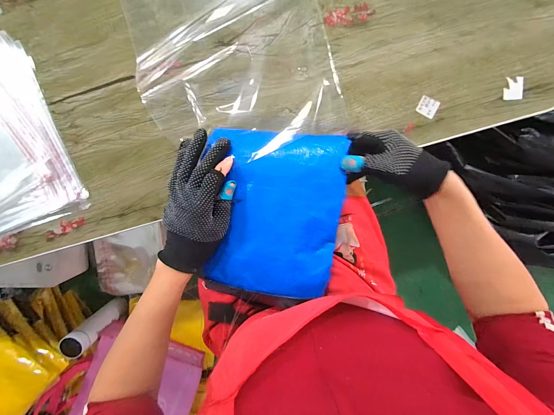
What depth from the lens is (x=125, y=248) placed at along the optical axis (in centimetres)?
86.2

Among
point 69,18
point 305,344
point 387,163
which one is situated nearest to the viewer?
point 305,344

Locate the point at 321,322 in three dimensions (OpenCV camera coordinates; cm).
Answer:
(4.7, 12.1, 27.3)

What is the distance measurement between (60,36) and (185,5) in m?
0.190

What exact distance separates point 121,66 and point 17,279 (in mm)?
730

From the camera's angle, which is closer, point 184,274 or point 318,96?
point 184,274

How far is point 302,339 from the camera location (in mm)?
254

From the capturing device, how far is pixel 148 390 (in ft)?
1.122

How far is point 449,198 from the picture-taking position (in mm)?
313

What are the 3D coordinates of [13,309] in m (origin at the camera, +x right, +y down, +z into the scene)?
(-0.707, 0.275, 0.691)

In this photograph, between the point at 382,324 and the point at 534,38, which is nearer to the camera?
the point at 382,324

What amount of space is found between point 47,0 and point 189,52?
21.6 centimetres

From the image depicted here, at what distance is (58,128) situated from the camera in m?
0.392

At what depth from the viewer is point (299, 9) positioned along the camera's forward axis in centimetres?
38.4

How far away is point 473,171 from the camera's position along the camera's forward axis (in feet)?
2.028

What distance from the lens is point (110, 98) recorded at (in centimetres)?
39.3

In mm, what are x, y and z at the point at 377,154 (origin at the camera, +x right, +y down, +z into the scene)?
(122, -64, 318)

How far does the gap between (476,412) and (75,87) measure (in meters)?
0.585

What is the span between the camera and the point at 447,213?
0.328 m

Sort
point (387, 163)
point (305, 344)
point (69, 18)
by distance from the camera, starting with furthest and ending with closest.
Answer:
point (69, 18), point (387, 163), point (305, 344)

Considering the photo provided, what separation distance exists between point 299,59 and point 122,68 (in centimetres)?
26.5

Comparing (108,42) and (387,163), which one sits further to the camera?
(108,42)

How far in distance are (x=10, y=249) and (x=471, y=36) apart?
30.93 inches
